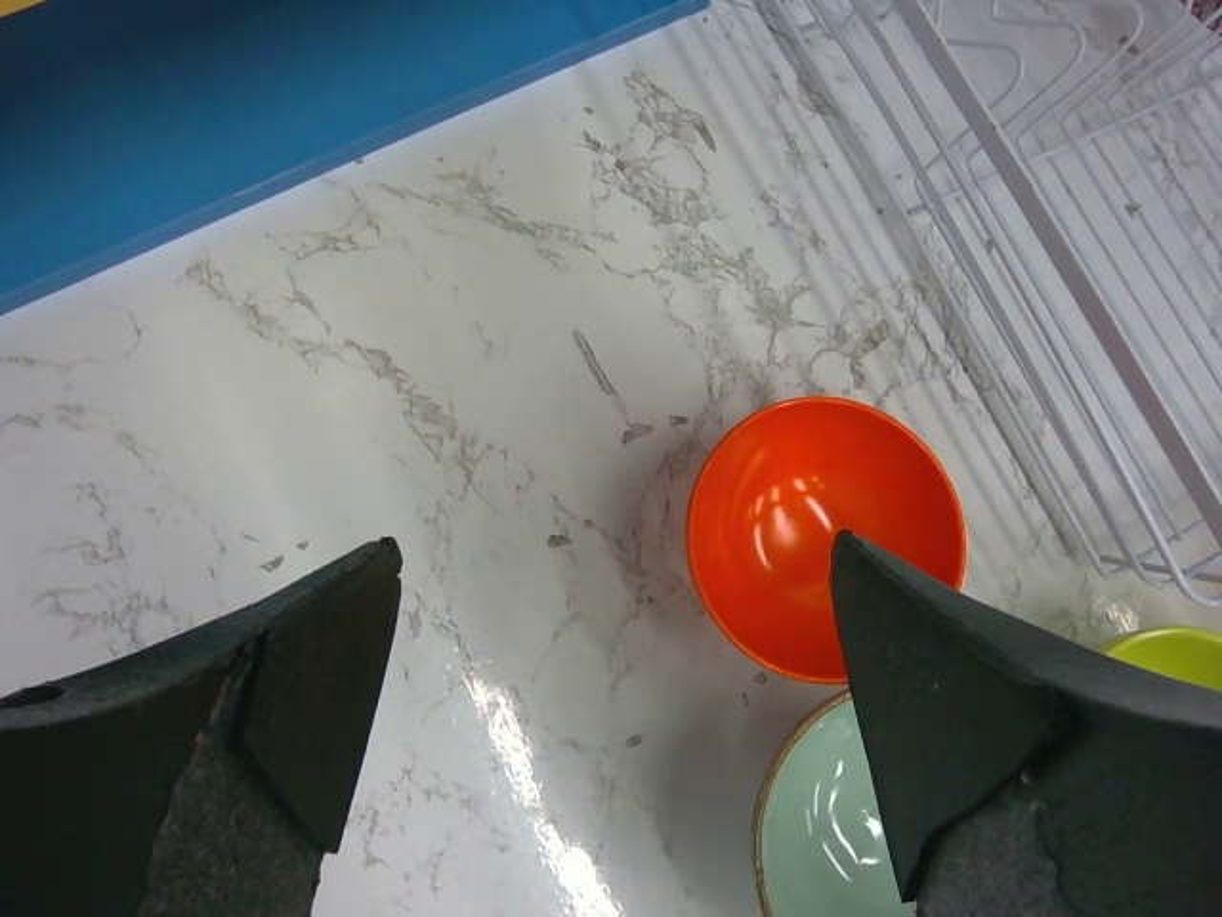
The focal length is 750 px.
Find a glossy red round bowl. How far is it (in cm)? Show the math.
Position in the image: (808, 469)
Opposite edges: (711, 616), (924, 445)
Size in the image = √((924 - 711)² + (616 - 445)²) = 273 px
True size ≈ 11.2 cm
Distance from the camera = focal length × true size / size in the image = 750 × 11.2 / 273 = 30.8 cm
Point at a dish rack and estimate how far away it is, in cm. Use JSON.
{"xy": [1041, 134], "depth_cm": 40.0}
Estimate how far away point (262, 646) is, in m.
0.093
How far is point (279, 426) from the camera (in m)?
0.342
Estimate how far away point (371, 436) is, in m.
0.344
